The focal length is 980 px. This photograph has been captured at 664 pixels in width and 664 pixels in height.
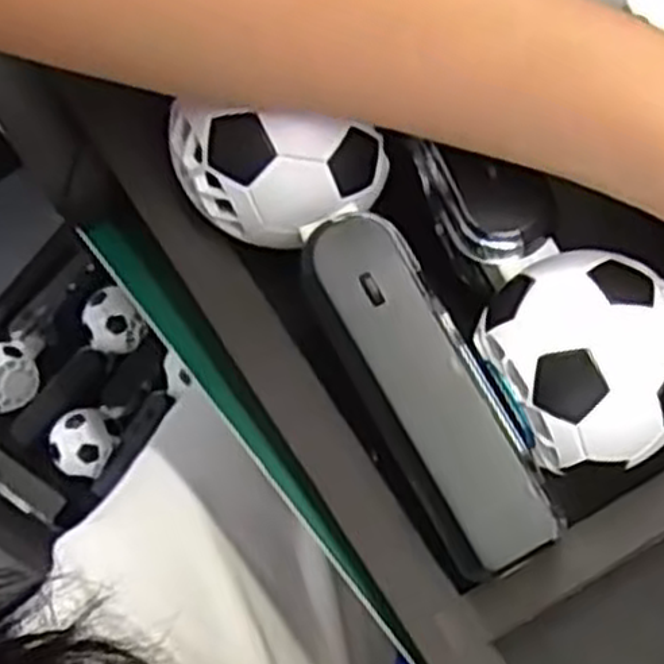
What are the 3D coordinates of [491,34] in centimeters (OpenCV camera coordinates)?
(3.9, -7.1, 23.4)

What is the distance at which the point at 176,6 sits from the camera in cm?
24.4

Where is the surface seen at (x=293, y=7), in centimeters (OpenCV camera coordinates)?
(-0.8, -7.6, 23.9)

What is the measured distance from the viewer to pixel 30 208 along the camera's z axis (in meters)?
1.413

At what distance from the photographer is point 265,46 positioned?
247mm

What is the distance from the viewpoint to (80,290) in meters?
1.063

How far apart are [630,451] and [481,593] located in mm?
62

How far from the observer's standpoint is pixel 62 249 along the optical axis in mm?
1103

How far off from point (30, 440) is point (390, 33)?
830 mm

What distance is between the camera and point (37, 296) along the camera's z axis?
105.8 cm

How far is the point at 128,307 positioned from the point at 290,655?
0.567 metres

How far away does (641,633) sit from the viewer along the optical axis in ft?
0.932

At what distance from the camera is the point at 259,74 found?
25.8 centimetres

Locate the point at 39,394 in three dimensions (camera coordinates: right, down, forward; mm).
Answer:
(-278, 63, 1022)

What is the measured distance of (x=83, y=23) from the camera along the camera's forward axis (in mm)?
258

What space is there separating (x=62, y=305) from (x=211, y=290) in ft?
2.514

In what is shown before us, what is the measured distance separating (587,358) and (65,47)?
157mm
